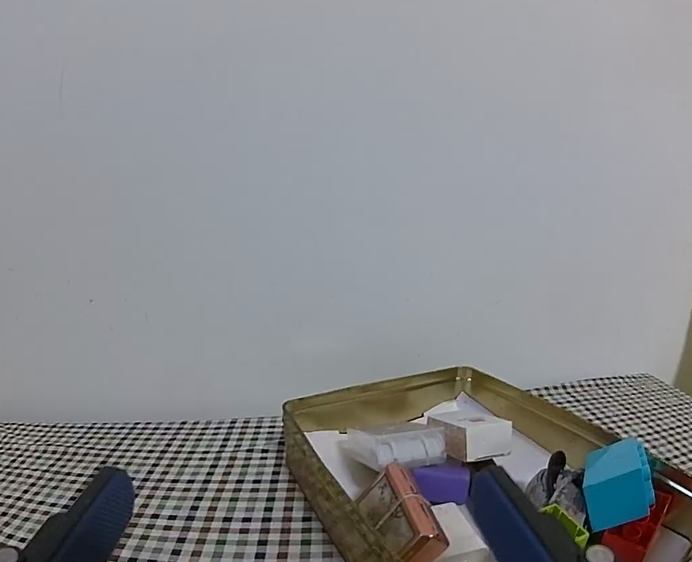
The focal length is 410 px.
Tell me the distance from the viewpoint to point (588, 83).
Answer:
11.9 in
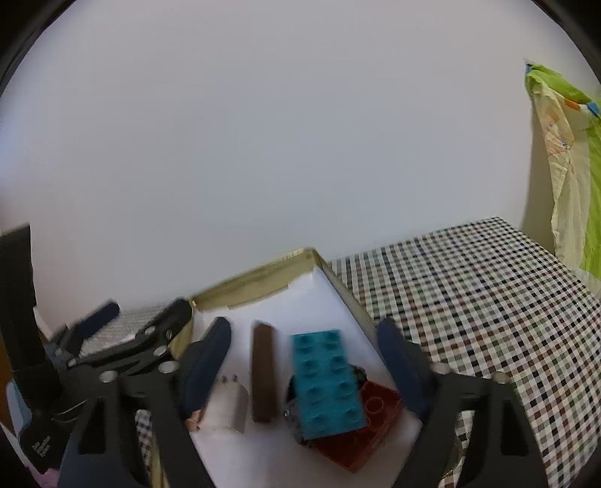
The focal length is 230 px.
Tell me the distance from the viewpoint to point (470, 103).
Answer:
9.0 in
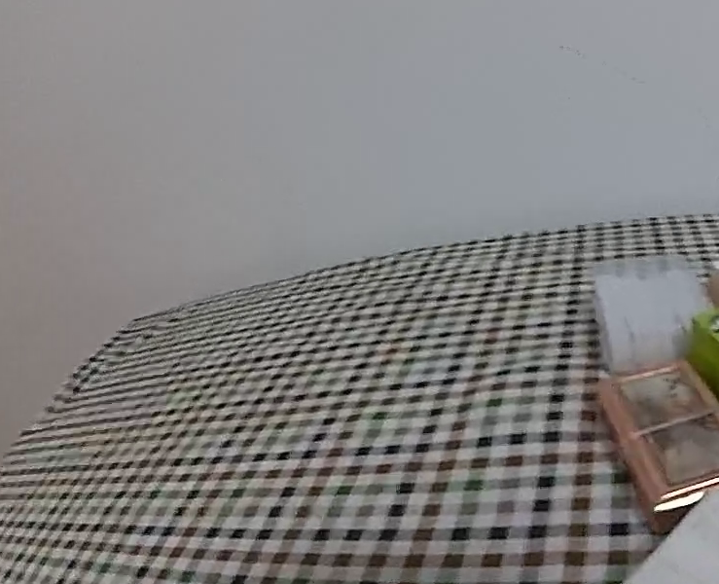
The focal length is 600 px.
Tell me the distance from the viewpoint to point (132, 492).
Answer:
11.0 in
